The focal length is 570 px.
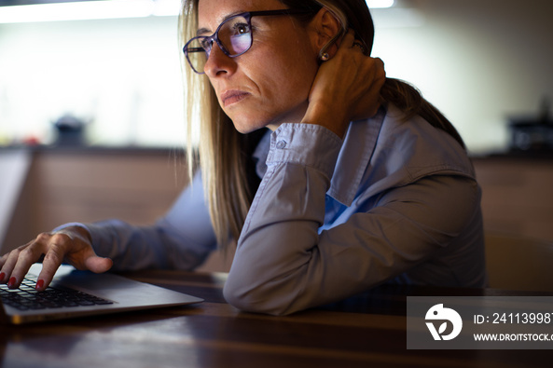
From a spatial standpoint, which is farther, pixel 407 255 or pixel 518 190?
pixel 518 190

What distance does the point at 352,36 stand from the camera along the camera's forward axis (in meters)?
1.04

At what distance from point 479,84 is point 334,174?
8.94 ft

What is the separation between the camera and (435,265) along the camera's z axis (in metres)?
1.01

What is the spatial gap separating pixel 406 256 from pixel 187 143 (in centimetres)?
66

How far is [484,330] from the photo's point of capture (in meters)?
0.63

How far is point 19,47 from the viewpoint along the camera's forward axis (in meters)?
4.05

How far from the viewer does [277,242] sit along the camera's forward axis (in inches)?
29.5

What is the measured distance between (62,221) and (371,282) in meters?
2.81

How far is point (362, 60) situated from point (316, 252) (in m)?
0.39

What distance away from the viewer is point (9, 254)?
2.75 ft

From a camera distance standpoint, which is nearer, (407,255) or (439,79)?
(407,255)

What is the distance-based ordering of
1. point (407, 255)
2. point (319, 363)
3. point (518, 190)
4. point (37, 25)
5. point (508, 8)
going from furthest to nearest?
point (37, 25) → point (508, 8) → point (518, 190) → point (407, 255) → point (319, 363)

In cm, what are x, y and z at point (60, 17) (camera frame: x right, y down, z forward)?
(-141, -109, 364)

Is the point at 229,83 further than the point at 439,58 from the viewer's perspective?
No

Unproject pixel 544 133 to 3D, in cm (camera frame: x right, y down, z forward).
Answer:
(138, -26, 296)

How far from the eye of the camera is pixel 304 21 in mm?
1033

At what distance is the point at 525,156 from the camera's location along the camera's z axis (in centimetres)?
259

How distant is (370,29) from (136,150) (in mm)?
2167

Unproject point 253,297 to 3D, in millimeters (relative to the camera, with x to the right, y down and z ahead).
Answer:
(-29, 141, 698)

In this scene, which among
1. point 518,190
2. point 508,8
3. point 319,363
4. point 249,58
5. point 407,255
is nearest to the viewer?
point 319,363

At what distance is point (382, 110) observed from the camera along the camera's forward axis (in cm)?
104

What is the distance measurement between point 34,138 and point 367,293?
339cm
